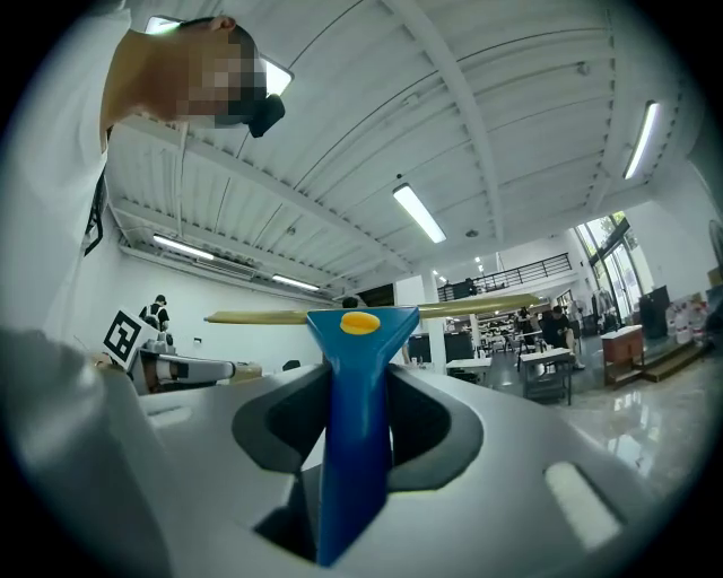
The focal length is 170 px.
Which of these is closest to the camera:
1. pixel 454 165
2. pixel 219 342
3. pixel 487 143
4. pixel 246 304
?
pixel 487 143

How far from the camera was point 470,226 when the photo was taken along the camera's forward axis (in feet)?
8.085

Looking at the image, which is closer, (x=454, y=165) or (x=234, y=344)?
(x=454, y=165)

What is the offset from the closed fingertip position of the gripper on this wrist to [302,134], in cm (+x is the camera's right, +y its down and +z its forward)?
(-53.2, -139.5, 109.2)

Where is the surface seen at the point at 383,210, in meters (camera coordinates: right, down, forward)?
(0.297, -1.001, 2.220)

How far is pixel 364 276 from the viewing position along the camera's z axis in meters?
4.481

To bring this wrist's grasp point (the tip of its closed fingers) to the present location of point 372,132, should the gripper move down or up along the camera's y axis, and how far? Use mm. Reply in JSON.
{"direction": "up", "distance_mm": 1401}

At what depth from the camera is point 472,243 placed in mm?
2918

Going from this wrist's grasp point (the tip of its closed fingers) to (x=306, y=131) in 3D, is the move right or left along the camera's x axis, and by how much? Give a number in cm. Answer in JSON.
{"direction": "left", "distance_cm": 48.4}

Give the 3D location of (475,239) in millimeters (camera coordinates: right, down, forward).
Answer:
(2149, -826, 2834)

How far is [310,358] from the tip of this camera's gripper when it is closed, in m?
5.332

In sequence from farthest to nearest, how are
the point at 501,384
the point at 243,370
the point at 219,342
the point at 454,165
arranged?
the point at 219,342, the point at 243,370, the point at 501,384, the point at 454,165

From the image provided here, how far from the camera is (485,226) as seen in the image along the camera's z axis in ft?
7.972

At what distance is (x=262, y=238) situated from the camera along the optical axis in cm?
268.9

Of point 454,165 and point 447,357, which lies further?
point 447,357

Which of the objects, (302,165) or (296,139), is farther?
(302,165)

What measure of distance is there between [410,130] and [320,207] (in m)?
1.371

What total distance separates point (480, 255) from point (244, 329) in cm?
546.9

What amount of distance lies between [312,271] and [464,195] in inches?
129.30

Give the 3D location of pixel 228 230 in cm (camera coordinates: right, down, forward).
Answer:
(-225.1, -88.8, 238.0)

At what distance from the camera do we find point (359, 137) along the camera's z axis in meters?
1.263

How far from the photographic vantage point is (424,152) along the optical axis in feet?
4.564

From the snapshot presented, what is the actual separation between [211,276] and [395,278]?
14.028 feet

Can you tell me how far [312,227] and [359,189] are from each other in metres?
1.022

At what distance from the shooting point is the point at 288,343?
14.349 feet

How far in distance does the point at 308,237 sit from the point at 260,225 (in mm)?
811

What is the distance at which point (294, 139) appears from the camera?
4.035 ft
